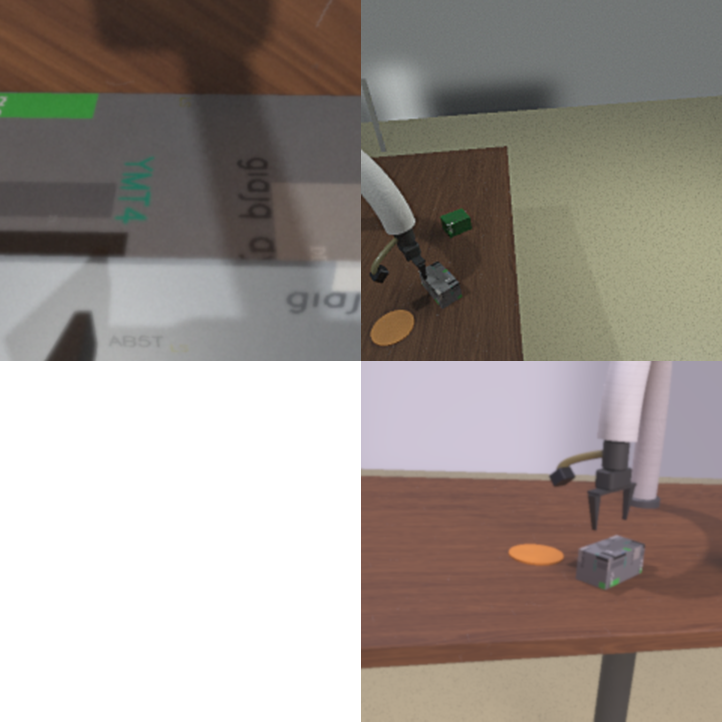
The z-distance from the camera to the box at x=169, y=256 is 117 millimetres.
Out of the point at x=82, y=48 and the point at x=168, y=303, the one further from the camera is the point at x=82, y=48.
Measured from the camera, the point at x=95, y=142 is 143 millimetres away.
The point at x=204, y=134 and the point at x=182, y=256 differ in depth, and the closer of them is the point at x=182, y=256.
